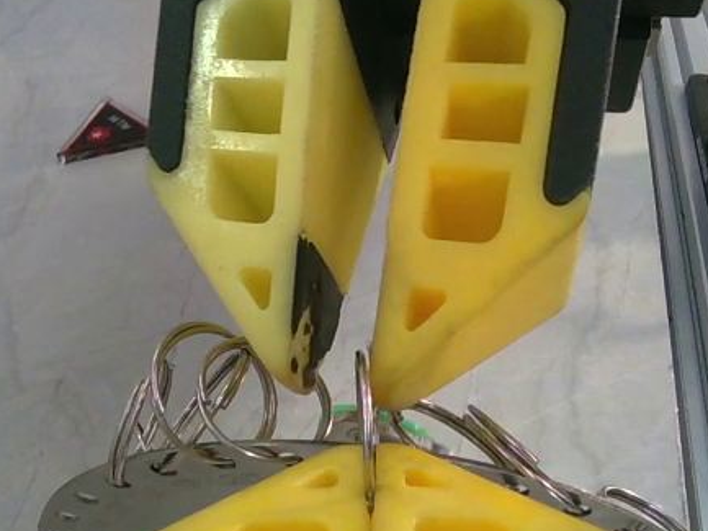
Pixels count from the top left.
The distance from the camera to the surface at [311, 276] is 4 inches.
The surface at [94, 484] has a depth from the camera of 5 inches.
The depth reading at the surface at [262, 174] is 4 inches.
